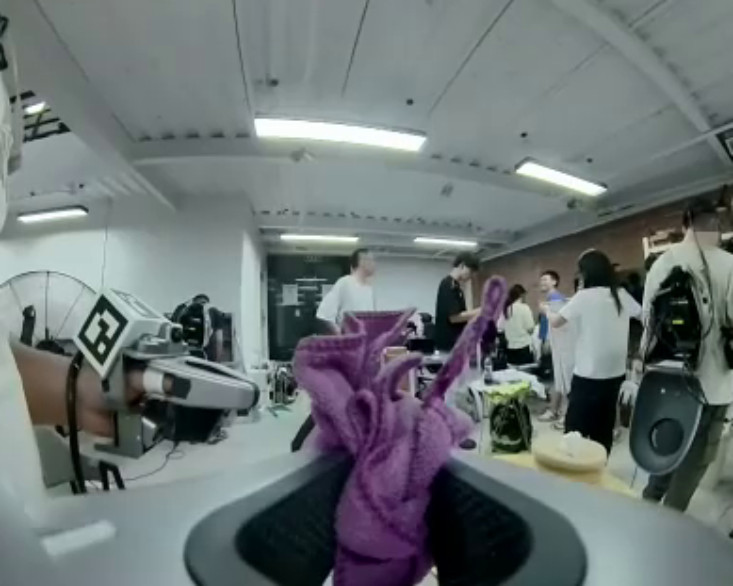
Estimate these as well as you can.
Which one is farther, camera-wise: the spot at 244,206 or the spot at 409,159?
spot at 244,206
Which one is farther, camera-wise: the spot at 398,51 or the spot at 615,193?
spot at 615,193
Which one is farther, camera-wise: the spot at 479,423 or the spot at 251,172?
spot at 251,172
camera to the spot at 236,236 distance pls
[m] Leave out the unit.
3.87
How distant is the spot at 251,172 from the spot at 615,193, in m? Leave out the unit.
5.16
